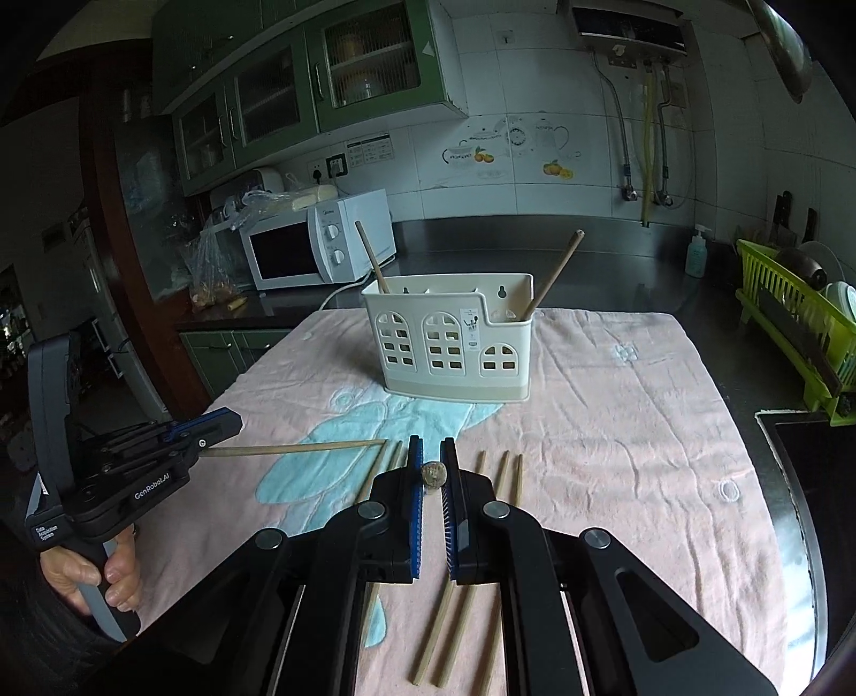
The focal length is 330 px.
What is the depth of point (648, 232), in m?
0.856
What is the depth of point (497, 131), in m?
0.856
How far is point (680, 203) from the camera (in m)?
0.756
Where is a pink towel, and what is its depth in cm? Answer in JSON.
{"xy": [614, 428], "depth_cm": 32.5}
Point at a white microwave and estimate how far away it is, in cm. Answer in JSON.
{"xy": [316, 247], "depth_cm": 85.5}
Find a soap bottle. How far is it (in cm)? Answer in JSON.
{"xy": [695, 251], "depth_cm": 69.2}
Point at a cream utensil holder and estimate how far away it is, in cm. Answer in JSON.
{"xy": [452, 342], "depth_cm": 36.9}
